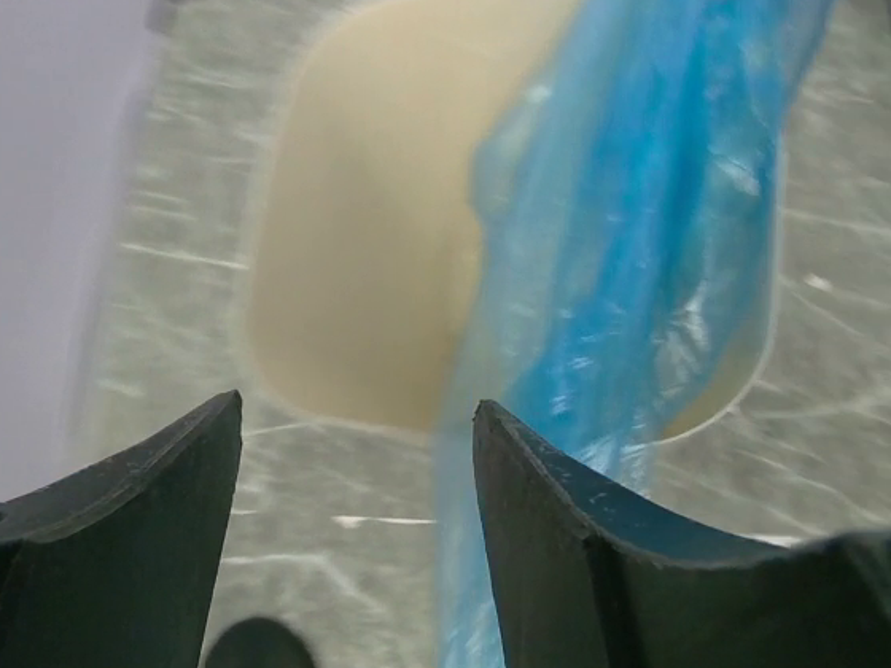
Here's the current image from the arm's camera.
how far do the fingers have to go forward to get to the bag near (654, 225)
3.2 inches
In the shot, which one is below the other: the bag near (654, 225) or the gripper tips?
The gripper tips
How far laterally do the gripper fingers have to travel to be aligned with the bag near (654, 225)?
Right by 3.8 inches
